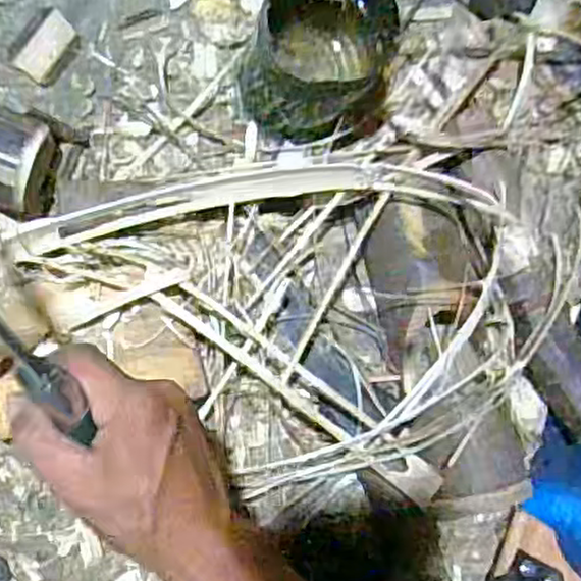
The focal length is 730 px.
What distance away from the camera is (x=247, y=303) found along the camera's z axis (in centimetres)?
62.0

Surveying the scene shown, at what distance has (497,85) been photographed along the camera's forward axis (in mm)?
712

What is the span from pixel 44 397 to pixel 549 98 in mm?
551

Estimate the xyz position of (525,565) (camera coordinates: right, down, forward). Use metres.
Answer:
(0.192, 0.233, 0.617)

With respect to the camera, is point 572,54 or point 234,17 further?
point 572,54

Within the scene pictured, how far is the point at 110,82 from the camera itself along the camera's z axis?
0.64 meters

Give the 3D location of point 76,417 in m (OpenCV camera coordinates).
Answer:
(-0.104, 0.062, 0.339)

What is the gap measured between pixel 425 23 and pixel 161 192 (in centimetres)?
28.6

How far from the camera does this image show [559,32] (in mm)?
734

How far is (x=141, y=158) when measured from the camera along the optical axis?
0.63 m

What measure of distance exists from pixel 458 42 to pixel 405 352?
0.919 ft

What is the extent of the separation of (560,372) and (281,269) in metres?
0.24

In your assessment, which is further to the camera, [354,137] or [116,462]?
[354,137]

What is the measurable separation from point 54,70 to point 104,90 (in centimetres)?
4.4

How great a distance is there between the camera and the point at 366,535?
61.0 centimetres

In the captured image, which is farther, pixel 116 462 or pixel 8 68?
pixel 8 68

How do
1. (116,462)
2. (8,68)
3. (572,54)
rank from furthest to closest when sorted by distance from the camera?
(572,54), (8,68), (116,462)

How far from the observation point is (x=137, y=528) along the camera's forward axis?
0.33m

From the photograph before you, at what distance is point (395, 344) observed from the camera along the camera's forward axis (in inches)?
24.58

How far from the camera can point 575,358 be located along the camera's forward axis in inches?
24.98

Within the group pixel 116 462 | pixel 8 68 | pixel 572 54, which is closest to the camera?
pixel 116 462

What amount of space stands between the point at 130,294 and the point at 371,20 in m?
0.27

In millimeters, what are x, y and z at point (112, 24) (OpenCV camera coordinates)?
(-153, -215, 643)
